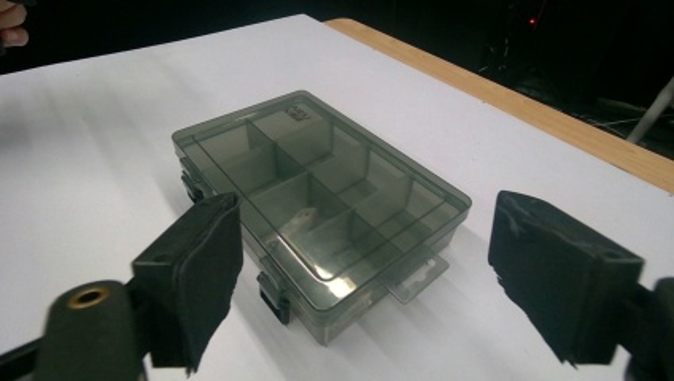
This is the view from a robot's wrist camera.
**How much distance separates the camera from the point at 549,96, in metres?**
Roughly 1.726 metres.

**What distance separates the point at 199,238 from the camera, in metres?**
Maybe 0.070 metres.

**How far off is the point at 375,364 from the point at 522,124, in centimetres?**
Estimated: 31.9 centimetres.

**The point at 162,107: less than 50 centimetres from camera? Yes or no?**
yes

